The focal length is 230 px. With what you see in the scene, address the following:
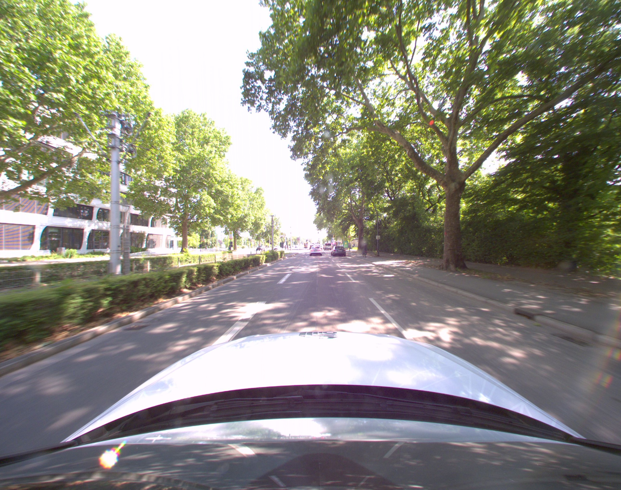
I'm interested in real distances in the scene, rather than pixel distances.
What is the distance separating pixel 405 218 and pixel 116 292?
942 inches

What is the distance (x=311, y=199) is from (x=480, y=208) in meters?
29.0

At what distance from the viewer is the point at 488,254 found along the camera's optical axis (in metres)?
14.3

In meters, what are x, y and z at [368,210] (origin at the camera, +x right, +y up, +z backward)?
(9.68, 5.90, -42.09)

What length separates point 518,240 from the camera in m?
11.7

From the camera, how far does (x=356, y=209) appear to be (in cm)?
4978

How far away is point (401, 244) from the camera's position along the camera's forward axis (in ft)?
91.6

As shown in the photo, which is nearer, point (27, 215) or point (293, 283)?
point (293, 283)

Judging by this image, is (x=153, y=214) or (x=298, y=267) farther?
(x=153, y=214)

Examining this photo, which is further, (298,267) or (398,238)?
(398,238)

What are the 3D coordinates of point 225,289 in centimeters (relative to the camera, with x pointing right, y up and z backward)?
(-336, -169, -876)

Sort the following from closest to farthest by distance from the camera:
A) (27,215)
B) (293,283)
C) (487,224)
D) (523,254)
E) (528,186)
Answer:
(293,283), (528,186), (523,254), (487,224), (27,215)

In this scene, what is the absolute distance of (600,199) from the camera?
10.2 m

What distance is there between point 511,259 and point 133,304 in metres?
19.1

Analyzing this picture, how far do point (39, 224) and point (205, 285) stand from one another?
1426 inches

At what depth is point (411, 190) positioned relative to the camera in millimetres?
25084

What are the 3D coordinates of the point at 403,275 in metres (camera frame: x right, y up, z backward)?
(4.57, -1.63, -12.02)

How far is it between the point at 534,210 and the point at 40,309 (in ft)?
59.9

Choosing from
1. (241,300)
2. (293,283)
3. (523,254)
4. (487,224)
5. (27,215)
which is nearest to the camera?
(241,300)

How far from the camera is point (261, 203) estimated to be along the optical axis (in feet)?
219

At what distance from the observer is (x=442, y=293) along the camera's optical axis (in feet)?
24.8

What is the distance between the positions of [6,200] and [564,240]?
34484 millimetres

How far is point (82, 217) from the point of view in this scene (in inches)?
1359
